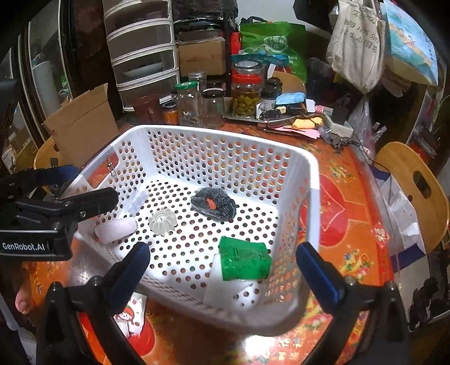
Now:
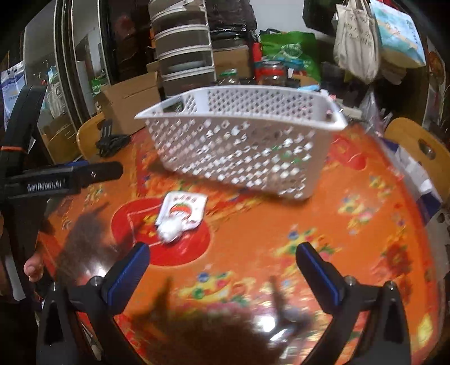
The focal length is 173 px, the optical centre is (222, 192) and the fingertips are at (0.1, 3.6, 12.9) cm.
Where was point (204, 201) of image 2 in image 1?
[144, 304]
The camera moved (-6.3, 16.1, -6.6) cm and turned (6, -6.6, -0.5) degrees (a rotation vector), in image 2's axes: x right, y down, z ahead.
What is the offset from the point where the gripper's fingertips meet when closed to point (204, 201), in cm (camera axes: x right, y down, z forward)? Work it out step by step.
Match in image 1: (144, 304)
Lens distortion: too large to triangulate
Depth ≈ 24.5 cm
Right of the camera = (x − centre x) × depth / focal length = (204 − 222) × 24.5 / 173 = -2.5 cm
Down from the camera = (y − centre y) × depth / focal length = (201 − 192) × 24.5 / 173 = 1.3 cm
From the fingertips = (right, down, depth) − fingertips = (-2.5, 1.3, 24.5) − (0.1, 3.6, 12.9) = (-2.6, -2.3, 11.6) cm
Is that point where the fingertips would close? no
